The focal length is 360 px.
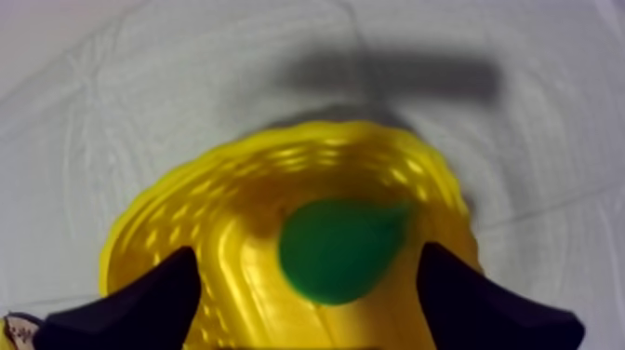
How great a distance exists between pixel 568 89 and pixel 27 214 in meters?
0.50

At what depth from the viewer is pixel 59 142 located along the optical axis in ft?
0.89

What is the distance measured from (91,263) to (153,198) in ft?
0.61

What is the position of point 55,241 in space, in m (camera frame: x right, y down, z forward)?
(-0.257, 0.062, 0.273)

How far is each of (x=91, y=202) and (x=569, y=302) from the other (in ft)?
1.33

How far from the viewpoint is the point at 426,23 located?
0.773ft

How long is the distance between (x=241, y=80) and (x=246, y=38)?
0.108 ft

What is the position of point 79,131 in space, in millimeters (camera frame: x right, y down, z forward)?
(-218, -40, 269)

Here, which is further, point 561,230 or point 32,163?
point 32,163

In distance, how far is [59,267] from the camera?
273mm

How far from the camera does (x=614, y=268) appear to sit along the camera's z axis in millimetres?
218

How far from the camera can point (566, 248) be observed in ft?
0.73

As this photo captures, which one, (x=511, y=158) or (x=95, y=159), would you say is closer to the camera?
(x=511, y=158)

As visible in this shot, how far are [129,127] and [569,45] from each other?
357mm

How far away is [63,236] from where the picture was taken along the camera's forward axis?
0.892 ft

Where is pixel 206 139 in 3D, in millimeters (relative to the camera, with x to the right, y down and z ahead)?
(-85, -27, 255)

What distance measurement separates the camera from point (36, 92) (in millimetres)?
277

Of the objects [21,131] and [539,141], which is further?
[21,131]

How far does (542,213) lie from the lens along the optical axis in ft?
0.74

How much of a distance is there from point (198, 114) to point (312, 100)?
0.09 metres

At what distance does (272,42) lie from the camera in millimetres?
249
